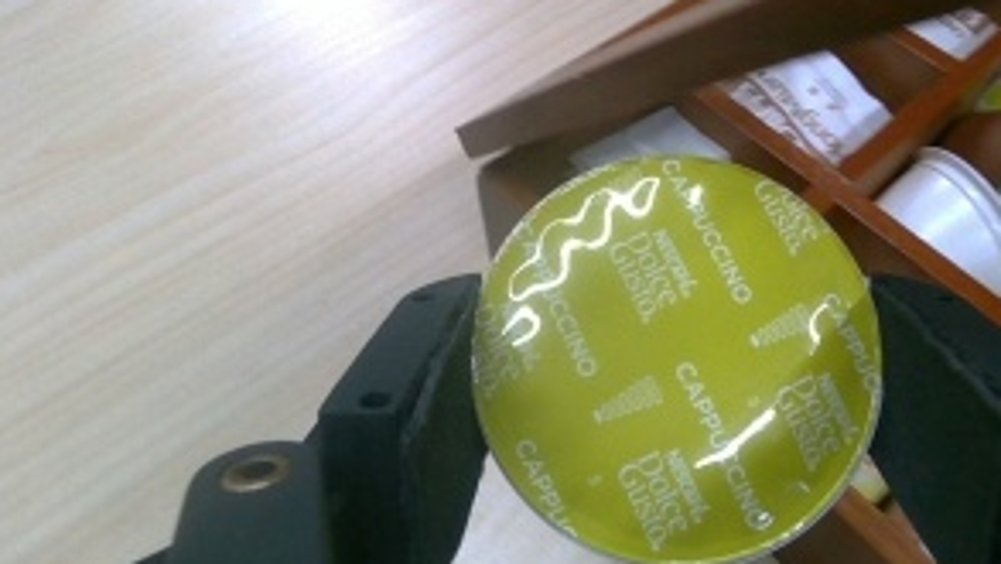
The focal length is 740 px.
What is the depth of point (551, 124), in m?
0.16
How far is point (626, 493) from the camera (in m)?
0.09
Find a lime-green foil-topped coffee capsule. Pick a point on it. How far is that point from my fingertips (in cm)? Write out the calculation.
Where the fingertips would meet: at (668, 333), depth ≈ 11.4 cm
Lime-green foil-topped coffee capsule: at (678, 343), depth ≈ 8.8 cm
Forward = object depth − fingertip depth = 8.8 − 11.4 = -2.6 cm
Right of the fingertips ≈ -0.1 cm
Down from the fingertips ≈ 0.0 cm
Straight-line distance = √(forward² + right² + down²) = √((-2.6)² + (-0.1)² + 0.0²) = 2.6 cm
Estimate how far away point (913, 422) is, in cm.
8.4
